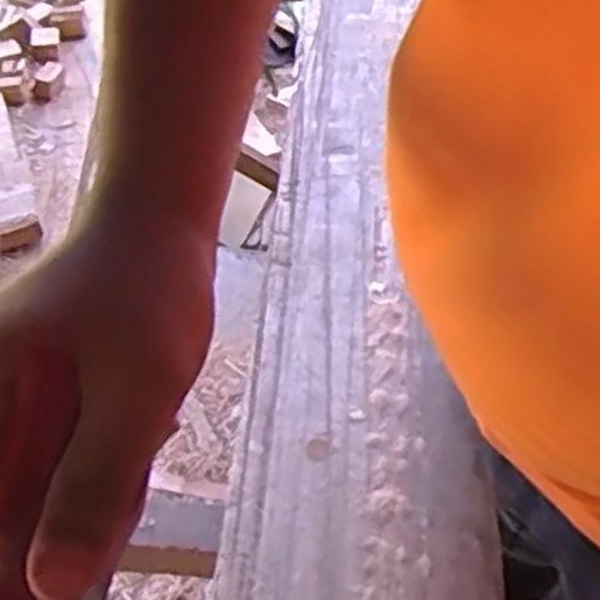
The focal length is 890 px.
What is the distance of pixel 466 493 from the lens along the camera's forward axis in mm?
523

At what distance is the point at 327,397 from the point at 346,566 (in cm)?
11.1

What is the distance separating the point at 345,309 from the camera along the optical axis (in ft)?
2.036

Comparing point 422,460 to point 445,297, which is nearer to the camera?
point 445,297

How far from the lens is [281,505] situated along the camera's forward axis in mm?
522

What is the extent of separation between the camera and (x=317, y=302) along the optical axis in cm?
62.4

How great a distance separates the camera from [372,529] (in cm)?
51.0

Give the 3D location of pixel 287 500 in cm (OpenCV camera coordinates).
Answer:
(-0.8, 11.5, 52.4)

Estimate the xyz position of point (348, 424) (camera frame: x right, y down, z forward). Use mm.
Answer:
(30, 76, 557)

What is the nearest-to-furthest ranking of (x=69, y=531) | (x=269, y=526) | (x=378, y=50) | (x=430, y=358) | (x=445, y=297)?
(x=69, y=531) → (x=445, y=297) → (x=269, y=526) → (x=430, y=358) → (x=378, y=50)

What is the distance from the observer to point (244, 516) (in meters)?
0.517

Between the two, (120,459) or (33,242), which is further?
(33,242)

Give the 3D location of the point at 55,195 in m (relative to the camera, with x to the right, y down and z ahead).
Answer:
(-0.199, -0.085, 0.716)

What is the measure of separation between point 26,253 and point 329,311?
0.234 m

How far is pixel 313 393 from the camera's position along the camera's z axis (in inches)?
22.50

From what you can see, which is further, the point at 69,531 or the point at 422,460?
the point at 422,460

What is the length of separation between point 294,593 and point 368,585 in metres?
0.040

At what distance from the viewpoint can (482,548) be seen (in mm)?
501

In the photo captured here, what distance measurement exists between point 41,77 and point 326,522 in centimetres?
51.8

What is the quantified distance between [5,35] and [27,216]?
0.273 meters

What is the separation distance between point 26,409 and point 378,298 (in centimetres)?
38.8

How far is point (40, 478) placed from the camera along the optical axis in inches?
10.22

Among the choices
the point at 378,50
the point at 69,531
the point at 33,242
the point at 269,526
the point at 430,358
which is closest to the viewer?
the point at 69,531
